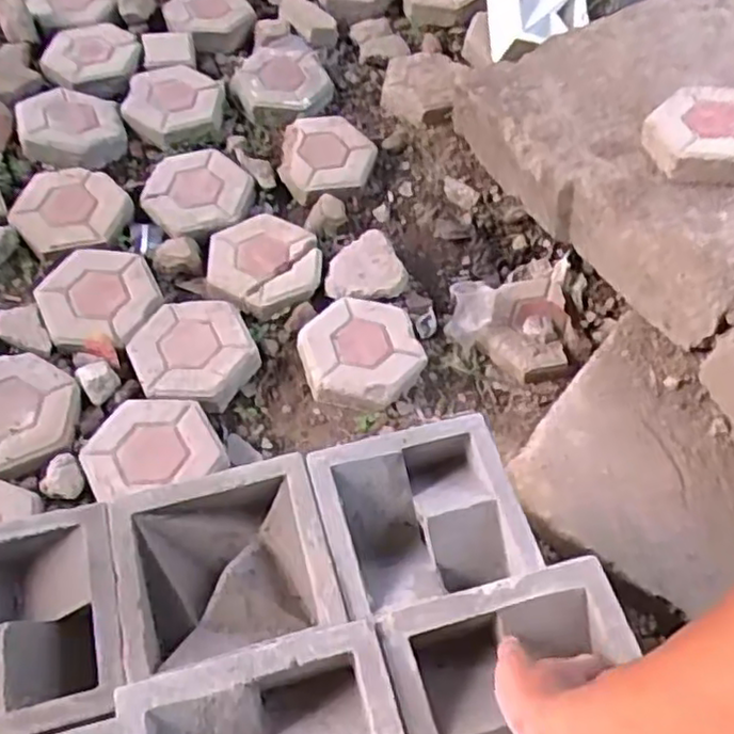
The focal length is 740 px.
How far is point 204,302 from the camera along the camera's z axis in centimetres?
126.8

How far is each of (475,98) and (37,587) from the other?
1.113m

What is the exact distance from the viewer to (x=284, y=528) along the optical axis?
75.9 cm

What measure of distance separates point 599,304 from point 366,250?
448 millimetres

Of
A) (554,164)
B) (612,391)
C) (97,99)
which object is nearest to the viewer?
(612,391)

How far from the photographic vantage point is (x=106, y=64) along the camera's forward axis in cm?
151.9

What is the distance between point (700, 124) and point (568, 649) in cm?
97.2

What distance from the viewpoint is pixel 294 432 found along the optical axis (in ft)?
3.962

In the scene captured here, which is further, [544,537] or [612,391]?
[612,391]

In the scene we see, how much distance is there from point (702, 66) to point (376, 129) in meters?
0.650

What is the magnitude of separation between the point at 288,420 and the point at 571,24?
1197 mm

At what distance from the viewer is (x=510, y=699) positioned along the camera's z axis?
50.1 centimetres

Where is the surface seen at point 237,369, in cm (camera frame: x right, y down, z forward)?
(-21.3, 0.4, 121.4)

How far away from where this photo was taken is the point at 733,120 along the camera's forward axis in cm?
124.8

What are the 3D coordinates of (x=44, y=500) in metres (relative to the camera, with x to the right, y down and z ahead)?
(-0.476, 0.198, 1.091)

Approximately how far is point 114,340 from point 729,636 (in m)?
1.068

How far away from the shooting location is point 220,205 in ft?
4.471

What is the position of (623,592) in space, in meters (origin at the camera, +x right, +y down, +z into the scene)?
(0.362, 0.319, 1.044)

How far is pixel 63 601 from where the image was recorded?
697 millimetres

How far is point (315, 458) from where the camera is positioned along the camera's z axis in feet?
2.473

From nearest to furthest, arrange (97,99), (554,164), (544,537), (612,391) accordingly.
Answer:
1. (544,537)
2. (612,391)
3. (554,164)
4. (97,99)

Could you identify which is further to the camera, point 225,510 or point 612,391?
point 612,391
